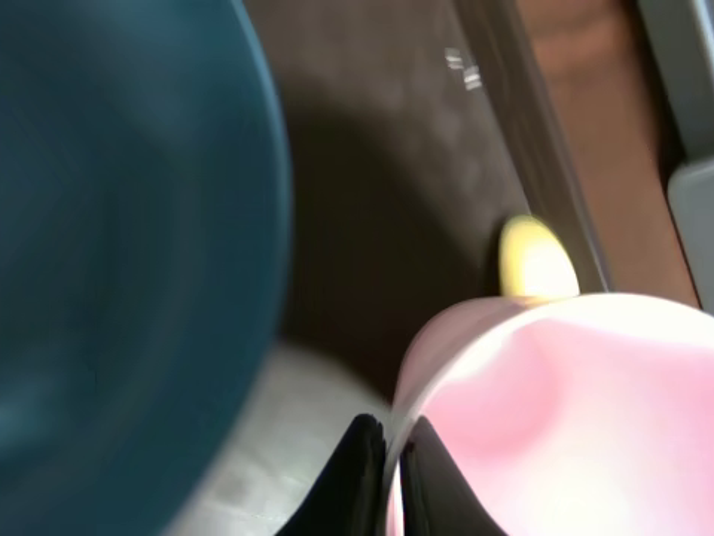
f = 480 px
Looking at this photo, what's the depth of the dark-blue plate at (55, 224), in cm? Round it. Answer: Approx. 14 centimetres
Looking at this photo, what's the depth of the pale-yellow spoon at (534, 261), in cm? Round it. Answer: Approx. 18 centimetres
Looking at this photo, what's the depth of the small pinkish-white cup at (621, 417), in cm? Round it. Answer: Approx. 13 centimetres
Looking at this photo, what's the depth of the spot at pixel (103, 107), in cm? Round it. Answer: Approx. 14 centimetres
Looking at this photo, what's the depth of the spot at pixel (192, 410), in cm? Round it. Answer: Approx. 11 centimetres
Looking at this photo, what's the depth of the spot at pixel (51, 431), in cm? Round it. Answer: Approx. 13 centimetres
